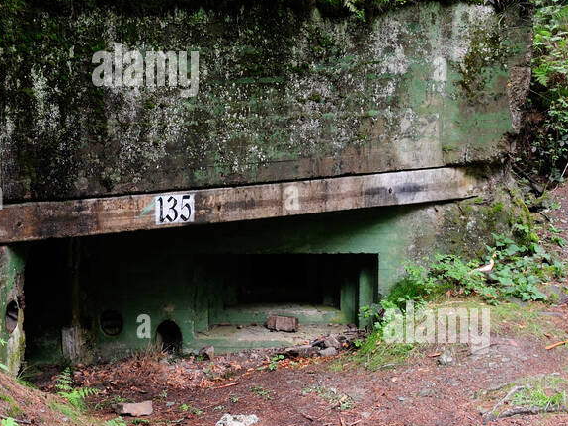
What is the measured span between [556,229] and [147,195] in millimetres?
5323

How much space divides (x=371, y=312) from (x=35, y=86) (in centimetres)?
488

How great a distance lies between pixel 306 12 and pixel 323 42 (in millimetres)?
395

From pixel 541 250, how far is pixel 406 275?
163cm

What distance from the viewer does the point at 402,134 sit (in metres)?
8.96

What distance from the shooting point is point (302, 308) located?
9.74 metres

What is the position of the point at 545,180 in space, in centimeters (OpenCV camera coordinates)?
(360, -52, 1110)

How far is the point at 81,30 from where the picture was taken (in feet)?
22.2

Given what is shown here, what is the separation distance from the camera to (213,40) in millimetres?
7598

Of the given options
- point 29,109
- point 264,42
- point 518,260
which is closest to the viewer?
point 29,109

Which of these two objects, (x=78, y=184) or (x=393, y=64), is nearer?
(x=78, y=184)

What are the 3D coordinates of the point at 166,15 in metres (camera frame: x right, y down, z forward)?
(-1.20, -2.04, 7.22)

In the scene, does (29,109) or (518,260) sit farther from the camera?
(518,260)

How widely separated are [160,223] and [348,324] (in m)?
3.11

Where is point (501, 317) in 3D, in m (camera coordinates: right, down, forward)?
(2.20, 1.05, 8.37)

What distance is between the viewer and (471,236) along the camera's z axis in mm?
9668

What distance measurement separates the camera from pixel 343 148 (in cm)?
858

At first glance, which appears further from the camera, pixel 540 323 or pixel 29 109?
pixel 540 323

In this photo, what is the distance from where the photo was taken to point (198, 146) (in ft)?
25.1

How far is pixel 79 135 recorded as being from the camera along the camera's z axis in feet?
22.5

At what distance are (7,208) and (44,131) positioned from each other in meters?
0.81

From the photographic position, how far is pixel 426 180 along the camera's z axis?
30.3ft

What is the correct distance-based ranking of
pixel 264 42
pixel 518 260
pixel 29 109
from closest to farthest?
pixel 29 109
pixel 264 42
pixel 518 260
